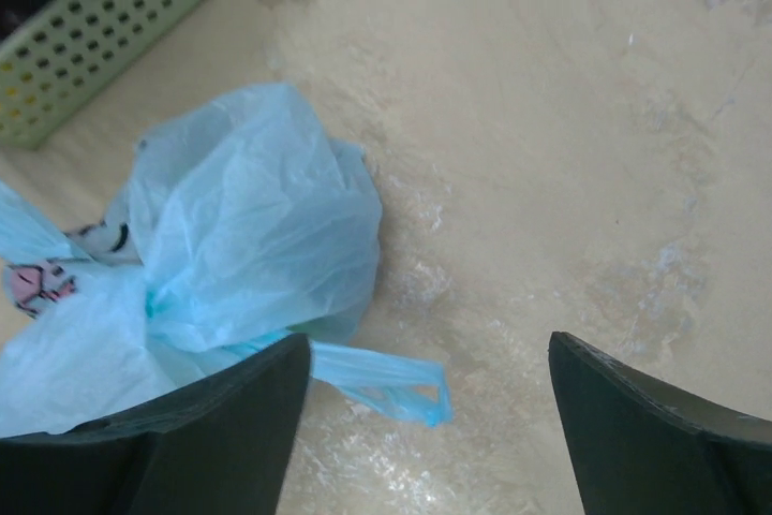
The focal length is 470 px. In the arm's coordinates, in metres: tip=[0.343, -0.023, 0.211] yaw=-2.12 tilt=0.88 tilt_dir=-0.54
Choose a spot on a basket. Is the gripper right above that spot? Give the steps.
Basket: pixel (79, 42)
Going straight down, the gripper lands at: (435, 315)
Error right in the image ≈ -0.241 m
Error up in the image ≈ 0.187 m
Image right, in the arm's axes = (cos(yaw), sin(yaw)) = (cos(-2.12), sin(-2.12)) = (-0.522, -0.853)
Image up, in the arm's axes = (-sin(yaw), cos(yaw)) = (0.853, -0.522)
Move = error right × image right + error up × image up = -0.241 × (-0.522, -0.853) + 0.187 × (0.853, -0.522) = (0.285, 0.108) m
Goal = tip + move = (0.343, -0.023) + (0.285, 0.108) = (0.628, 0.085) m
Length of the move = √(0.285² + 0.108²) = 0.305 m
Lined up (within 0.02 m)? 0.305 ≥ 0.02, so no
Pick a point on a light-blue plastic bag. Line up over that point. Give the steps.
Light-blue plastic bag: pixel (225, 262)
Going straight down, the gripper lands at: (435, 315)
Error right in the image ≈ -0.103 m
Error up in the image ≈ 0.032 m
Image right, in the arm's axes = (cos(yaw), sin(yaw)) = (cos(-2.12), sin(-2.12)) = (-0.522, -0.853)
Image up, in the arm's axes = (-sin(yaw), cos(yaw)) = (0.853, -0.522)
Move = error right × image right + error up × image up = -0.103 × (-0.522, -0.853) + 0.032 × (0.853, -0.522) = (0.081, 0.071) m
Goal = tip + move = (0.343, -0.023) + (0.081, 0.071) = (0.424, 0.048) m
Length of the move = √(0.081² + 0.071²) = 0.108 m
Lined up before moving (within 0.02 m)? 0.108 ≥ 0.02, so no
